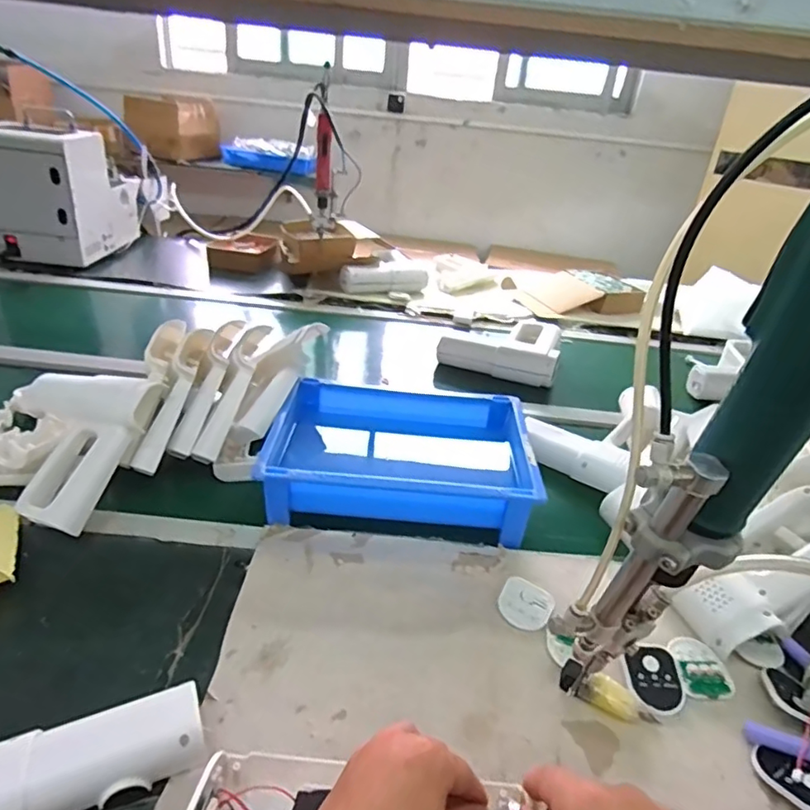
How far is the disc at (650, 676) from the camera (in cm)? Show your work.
Edge pixels: (654, 645), (654, 715)
Actual size across the line of sight ≈ 6.0 cm
Size in the image = 715 - 645 = 70 px
Focal length ≈ 550 px
Distance = focal length * actual size / size in the image = 550 * 6.0 / 70 = 47.1 cm
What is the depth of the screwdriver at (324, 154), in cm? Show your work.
Edge pixels: (324, 111), (323, 210)
Actual size across the line of sight ≈ 22.4 cm
Size in the image = sqrt((324 - 323)^2 + (210 - 111)^2) = 99 px
Distance = focal length * actual size / size in the image = 550 * 22.4 / 99 = 124.4 cm
